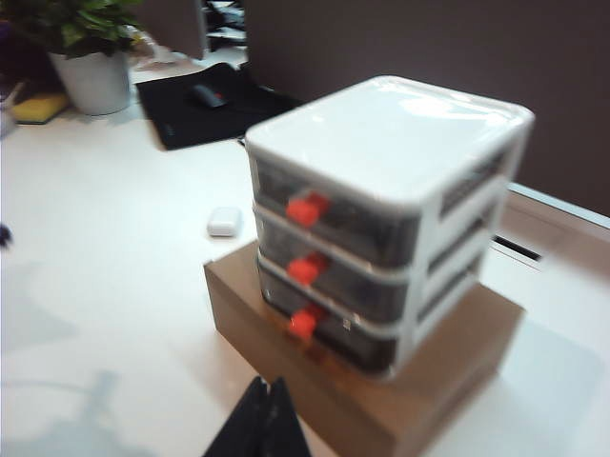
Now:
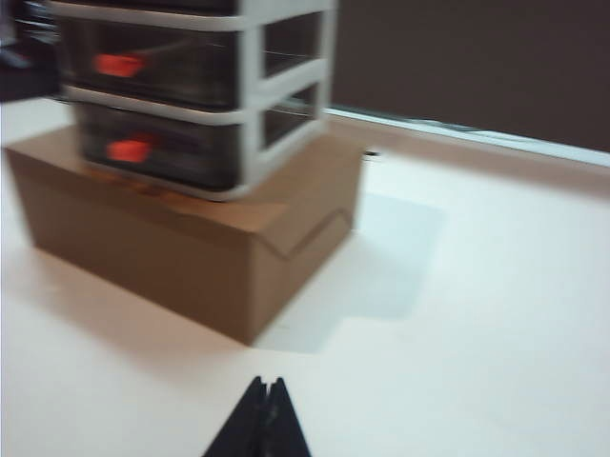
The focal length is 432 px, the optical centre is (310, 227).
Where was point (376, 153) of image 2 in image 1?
[537, 256]
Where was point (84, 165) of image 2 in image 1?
[264, 302]
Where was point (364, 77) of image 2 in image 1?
[538, 157]
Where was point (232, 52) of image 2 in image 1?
[400, 292]
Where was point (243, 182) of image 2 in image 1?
[393, 368]
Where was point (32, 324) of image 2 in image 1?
[213, 421]
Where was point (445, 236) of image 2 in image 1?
[599, 397]
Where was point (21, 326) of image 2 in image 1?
[205, 421]
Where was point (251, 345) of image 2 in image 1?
out of view
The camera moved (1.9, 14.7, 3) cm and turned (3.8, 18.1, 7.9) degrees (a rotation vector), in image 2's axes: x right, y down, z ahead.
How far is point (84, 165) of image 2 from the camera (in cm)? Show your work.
Same point in image 1: (264, 302)
Lens distortion: small
Without the rotation = (264, 302) rotated by (-3.8, -18.1, -7.9) degrees = (129, 356)
Parallax in y = 356 - 165 = 191 px
Pixels from centre = 356 - 227 = 129 px
Depth = (focal length * move down - pixels from centre * move ahead) / parallax = (432 * 14.7 - 129 * 3) / 191 = (6350.4 - 387) / 191 = 5963.4 / 191 = 31.2 cm
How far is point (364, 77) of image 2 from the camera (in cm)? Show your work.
Same point in image 1: (538, 157)
Lens distortion: small
Without the rotation = (538, 157) rotated by (-3.8, -18.1, -7.9) degrees = (375, 173)
Parallax in y = 173 - 77 = 96 px
Pixels from centre = 173 - 227 = -54 px
Depth = (focal length * move down - pixels from centre * move ahead) / parallax = (432 * 14.7 - (-54) * 3) / 96 = (6350.4 - (-162)) / 96 = 6512.4 / 96 = 67.8 cm
